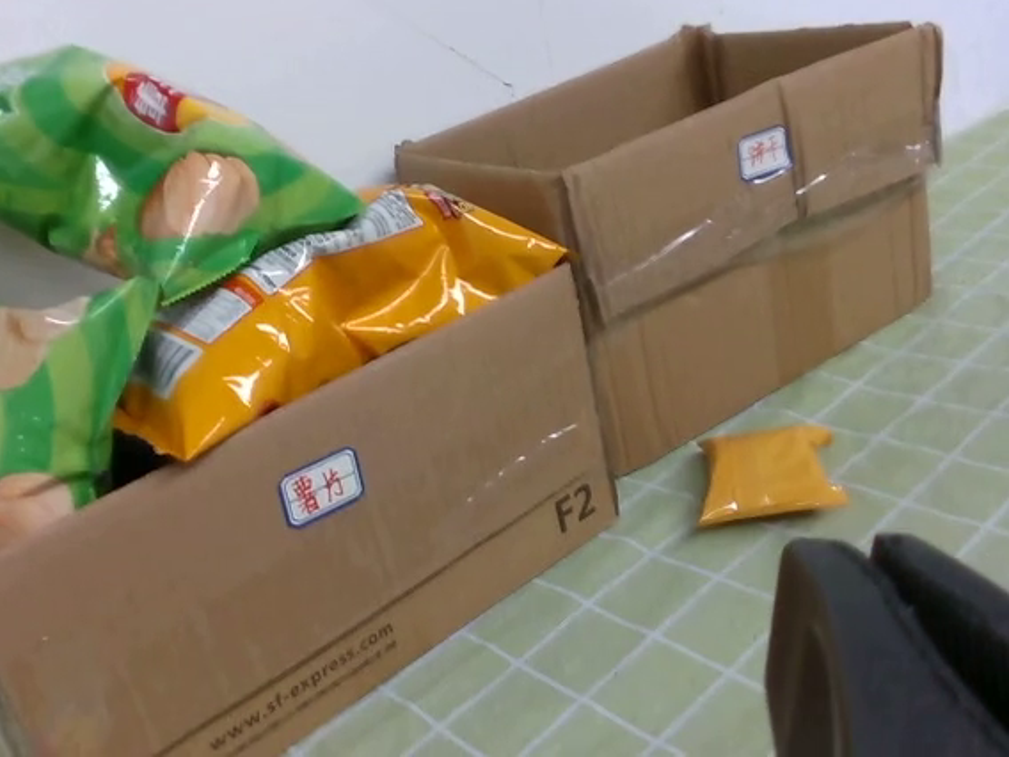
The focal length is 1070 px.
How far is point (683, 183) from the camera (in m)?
0.543
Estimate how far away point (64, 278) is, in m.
0.576
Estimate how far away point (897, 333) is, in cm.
72.4
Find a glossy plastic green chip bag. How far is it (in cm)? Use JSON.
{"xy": [118, 169], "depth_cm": 46.2}
